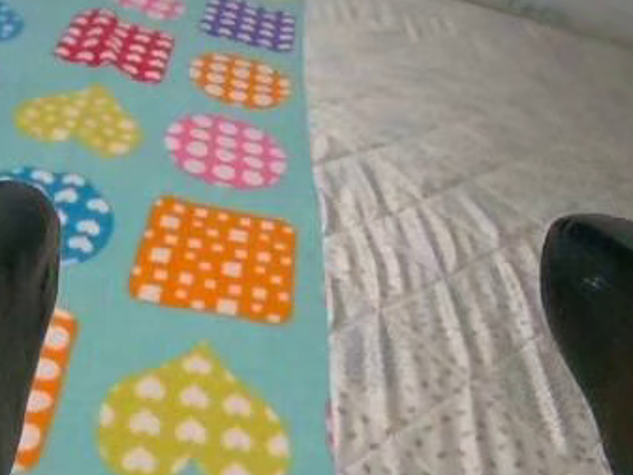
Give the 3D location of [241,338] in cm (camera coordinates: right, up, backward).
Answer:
(-5.6, -7.5, -57.2)

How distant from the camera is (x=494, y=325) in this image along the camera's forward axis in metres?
0.678

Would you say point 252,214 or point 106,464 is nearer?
point 106,464

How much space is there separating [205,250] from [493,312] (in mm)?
258

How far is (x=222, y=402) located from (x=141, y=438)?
0.063 metres

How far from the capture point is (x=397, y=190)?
802mm

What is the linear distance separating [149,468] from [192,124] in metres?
0.410

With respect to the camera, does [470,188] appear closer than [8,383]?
No

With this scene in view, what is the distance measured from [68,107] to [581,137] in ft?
2.211

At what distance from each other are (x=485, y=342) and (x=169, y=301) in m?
0.265

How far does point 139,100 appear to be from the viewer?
2.582 feet

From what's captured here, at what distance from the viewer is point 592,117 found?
1.115 m

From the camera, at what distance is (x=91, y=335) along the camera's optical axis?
53.0cm

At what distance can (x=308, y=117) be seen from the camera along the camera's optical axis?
87.0 centimetres

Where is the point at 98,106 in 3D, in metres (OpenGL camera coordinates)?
(-0.220, 0.132, -0.754)

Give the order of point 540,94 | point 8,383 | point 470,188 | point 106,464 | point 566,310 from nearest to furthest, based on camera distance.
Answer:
point 8,383 → point 566,310 → point 106,464 → point 470,188 → point 540,94

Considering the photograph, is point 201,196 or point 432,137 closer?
point 201,196

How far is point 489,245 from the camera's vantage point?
2.546ft

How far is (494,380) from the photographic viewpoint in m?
0.624

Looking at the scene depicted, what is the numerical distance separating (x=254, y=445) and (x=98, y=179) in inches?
11.53

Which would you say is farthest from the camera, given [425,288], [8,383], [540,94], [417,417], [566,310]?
[540,94]

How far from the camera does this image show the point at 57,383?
19.26 inches

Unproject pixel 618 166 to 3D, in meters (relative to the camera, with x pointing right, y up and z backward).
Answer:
(0.385, 0.092, -1.008)
